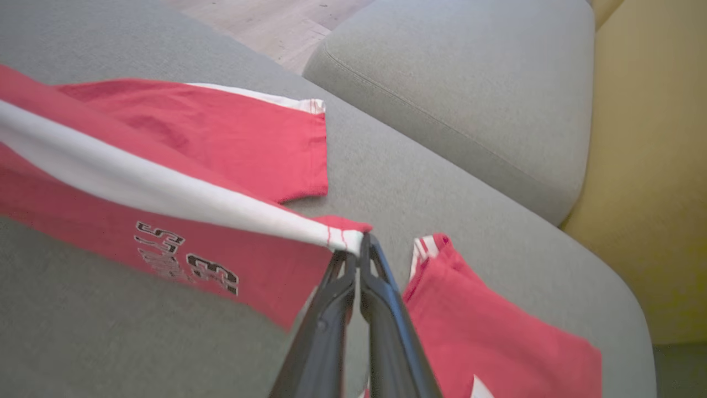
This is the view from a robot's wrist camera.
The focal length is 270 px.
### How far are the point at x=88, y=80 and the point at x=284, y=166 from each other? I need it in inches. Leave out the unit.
9.5

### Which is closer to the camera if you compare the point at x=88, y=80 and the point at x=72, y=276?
point at x=72, y=276

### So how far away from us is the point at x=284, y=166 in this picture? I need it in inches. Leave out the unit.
10.9

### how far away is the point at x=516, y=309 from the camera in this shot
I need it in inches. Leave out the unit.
8.8

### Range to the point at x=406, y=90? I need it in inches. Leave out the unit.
18.2

